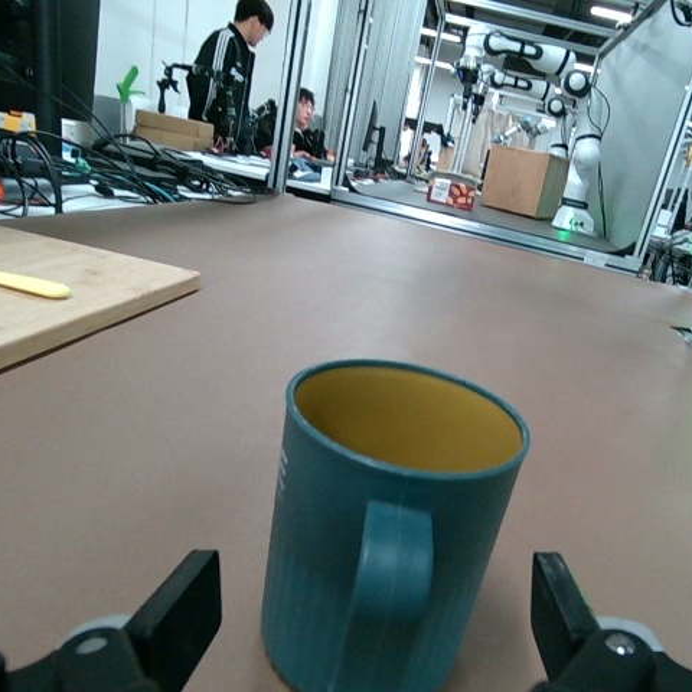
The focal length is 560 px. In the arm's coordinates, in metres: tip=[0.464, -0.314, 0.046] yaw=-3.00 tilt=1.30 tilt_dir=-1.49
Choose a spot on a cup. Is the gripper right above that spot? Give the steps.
Cup: at (391, 535)
Spot straight below the gripper: (377, 563)
Offset right in the image ≈ 0.000 m
Offset up in the image ≈ -0.015 m (as if seen from straight overhead; perspective puts the point's pixel above the landing spot)
Image right, in the arm's axes = (cos(yaw), sin(yaw)) = (cos(-3.00), sin(-3.00)) = (-0.990, -0.141)
Image up, in the arm's axes = (-sin(yaw), cos(yaw)) = (0.141, -0.990)
Move = offset right × image right + offset up × image up = 0.000 × (-0.990, -0.141) + (-0.015) × (0.141, -0.990) = (-0.002, 0.015) m
Target = tip + move = (0.464, -0.314) + (-0.002, 0.015) = (0.462, -0.299) m
Length of the move = √((-0.002)² + 0.015²) = 0.015 m
Lined up (within 0.02 m)? 0.015 < 0.02, so yes
